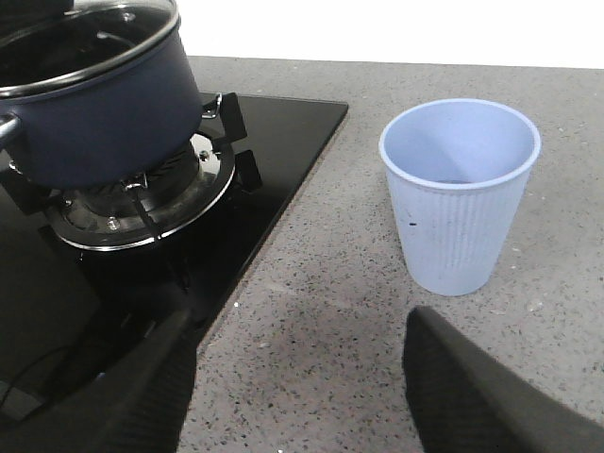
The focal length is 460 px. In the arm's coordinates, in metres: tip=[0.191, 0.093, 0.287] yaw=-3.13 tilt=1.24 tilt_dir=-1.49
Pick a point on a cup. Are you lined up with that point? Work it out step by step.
Cup: at (460, 156)
Spot straight below the gripper: below the picture
Error right in the picture: about 0.086 m
Error up in the picture: about 0.179 m
Picture right, in the arm's axes = (cos(yaw), sin(yaw)) = (cos(-3.13), sin(-3.13)) = (-1.000, -0.012)
Picture up, in the arm's axes = (-sin(yaw), cos(yaw)) = (0.012, -1.000)
Move = error right * picture right + error up * picture up = 0.086 * (-1.000, -0.012) + 0.179 * (0.012, -1.000) = (-0.084, -0.180) m
New position = tip + move = (0.191, 0.093) + (-0.084, -0.180) = (0.107, -0.087) m
Length of the move = sqrt((-0.084)^2 + (-0.180)^2) = 0.199 m
Lined up (within 0.02 m)? 0.199 >= 0.02, so no
